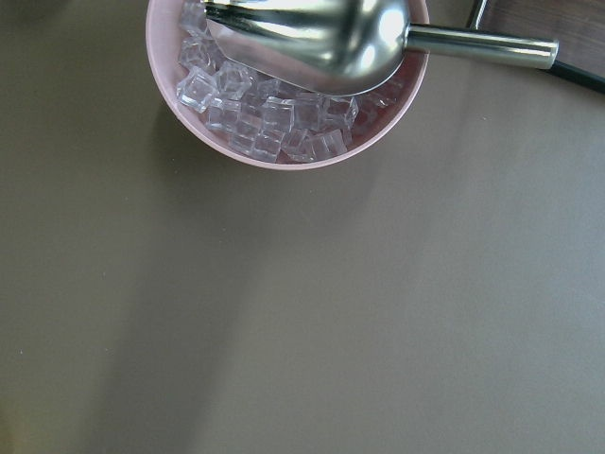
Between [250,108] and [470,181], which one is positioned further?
[470,181]

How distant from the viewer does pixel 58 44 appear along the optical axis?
39.9 centimetres

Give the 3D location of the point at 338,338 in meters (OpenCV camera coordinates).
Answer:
(0.031, 0.099, 0.384)

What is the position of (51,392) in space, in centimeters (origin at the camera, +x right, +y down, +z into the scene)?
(-21.6, 14.3, 37.3)

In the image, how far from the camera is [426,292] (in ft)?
1.278

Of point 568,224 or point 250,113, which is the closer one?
point 250,113

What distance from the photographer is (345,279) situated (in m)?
0.389

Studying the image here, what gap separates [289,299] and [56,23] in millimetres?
332

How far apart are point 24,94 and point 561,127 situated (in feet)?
1.624

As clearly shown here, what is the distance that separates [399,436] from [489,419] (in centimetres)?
8.0

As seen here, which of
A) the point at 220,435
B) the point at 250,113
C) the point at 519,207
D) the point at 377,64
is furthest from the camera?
the point at 519,207

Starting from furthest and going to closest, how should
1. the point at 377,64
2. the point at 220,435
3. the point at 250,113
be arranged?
the point at 220,435
the point at 250,113
the point at 377,64

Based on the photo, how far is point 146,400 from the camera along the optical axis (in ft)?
1.229

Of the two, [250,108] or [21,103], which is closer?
[250,108]

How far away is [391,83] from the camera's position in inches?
13.31

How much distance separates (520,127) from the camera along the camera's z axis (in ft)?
1.334

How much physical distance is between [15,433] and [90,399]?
0.068 m

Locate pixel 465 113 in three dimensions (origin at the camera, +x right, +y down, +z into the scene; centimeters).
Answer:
(15.0, -10.4, 40.6)

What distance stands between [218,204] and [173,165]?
0.054 metres

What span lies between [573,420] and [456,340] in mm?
124

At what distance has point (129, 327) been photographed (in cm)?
37.9

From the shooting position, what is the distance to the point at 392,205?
0.396 meters

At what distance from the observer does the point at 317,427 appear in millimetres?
376
